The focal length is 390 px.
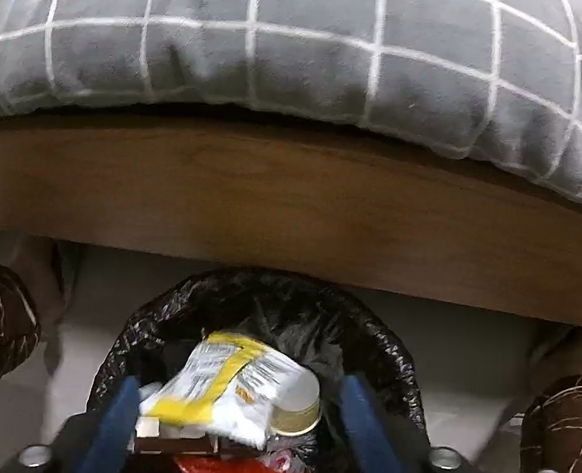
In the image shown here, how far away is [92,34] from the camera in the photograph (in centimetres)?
13.7

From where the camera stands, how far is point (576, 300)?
0.943 feet

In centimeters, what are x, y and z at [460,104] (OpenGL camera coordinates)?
(6.9, 5.4, -13.9)

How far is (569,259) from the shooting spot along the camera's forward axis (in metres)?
0.24

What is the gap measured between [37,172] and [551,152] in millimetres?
326

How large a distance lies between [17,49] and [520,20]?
0.23 meters

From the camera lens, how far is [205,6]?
0.441 feet

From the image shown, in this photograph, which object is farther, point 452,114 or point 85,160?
point 85,160

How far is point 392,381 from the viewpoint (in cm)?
30.8

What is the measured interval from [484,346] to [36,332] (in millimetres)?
688

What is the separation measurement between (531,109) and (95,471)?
0.648 ft

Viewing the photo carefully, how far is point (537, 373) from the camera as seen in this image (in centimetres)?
51.9

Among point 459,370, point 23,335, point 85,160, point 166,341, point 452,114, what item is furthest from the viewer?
point 459,370

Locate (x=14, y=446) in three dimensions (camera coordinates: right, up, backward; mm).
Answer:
(-448, -334, -443)

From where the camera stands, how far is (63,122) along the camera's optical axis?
0.664 feet

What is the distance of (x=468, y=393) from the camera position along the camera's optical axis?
1.758 feet

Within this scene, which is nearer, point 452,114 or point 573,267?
point 452,114

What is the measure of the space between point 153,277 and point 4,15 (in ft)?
1.66

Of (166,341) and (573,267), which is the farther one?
(166,341)

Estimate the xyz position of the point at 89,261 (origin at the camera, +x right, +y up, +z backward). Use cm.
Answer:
(-34.7, -3.7, -60.5)

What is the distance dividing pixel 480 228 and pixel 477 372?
1.397ft

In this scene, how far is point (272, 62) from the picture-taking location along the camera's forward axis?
0.14 metres

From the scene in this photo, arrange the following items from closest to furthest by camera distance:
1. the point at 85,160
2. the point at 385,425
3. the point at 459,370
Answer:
the point at 385,425
the point at 85,160
the point at 459,370
